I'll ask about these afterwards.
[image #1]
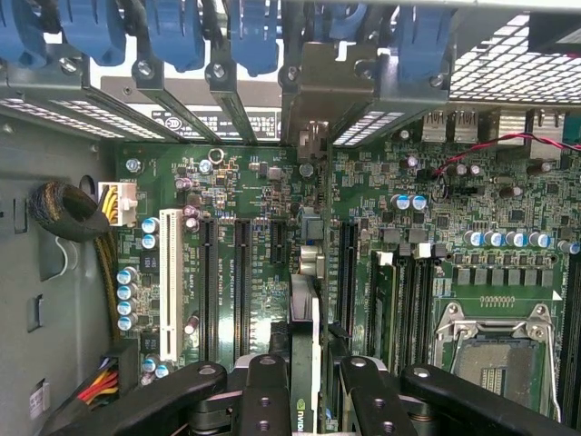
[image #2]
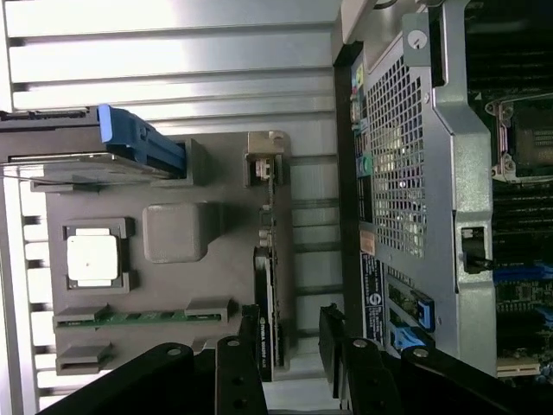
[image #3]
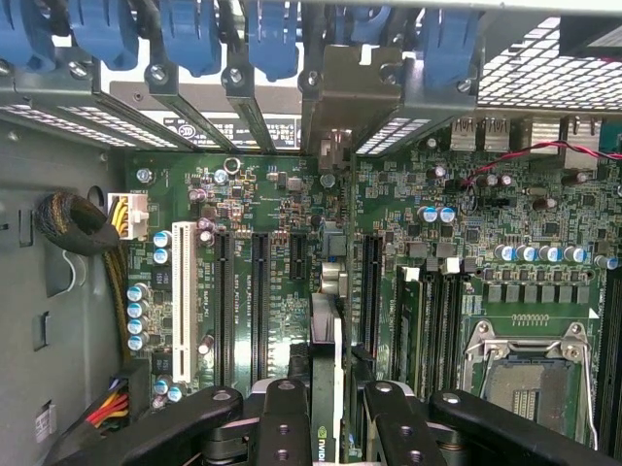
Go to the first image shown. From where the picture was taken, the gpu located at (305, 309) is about 13 cm away.
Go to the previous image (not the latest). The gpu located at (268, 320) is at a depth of 23 cm.
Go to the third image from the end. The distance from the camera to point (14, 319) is 14 cm.
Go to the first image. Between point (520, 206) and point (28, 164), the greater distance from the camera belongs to point (520, 206).
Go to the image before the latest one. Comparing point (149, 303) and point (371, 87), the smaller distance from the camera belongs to point (371, 87).
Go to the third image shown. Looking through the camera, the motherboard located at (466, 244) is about 22 cm away.
